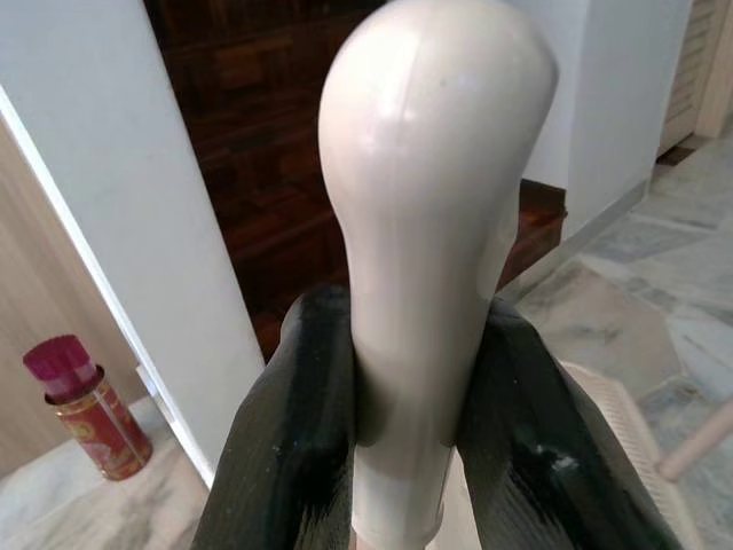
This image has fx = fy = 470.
Operator: Depth reading at pixel [470, 304]?
(A) 6.5 cm (B) 3.7 cm (C) 11.5 cm
Robot: (A)
Operator: what depth is pixel [80, 159] at
(A) 200.7 cm (B) 99.3 cm (C) 49.1 cm (D) 405.7 cm
Robot: (C)
Operator: Find the distance between pixel [397, 316] and the camera.
(A) 6.4 cm (B) 2.7 cm (C) 4.2 cm
Robot: (A)
Operator: what depth is pixel [117, 251] at
(A) 181.4 cm (B) 55.0 cm (C) 99.9 cm (D) 329.6 cm
Robot: (B)
Operator: What depth would a depth sensor at the camera report for pixel [79, 178]?
(A) 24.4 cm (B) 49.7 cm
Robot: (B)
Operator: Estimate depth: pixel [107, 468].
(A) 172.8 cm (B) 51.4 cm (C) 94.2 cm
Robot: (C)
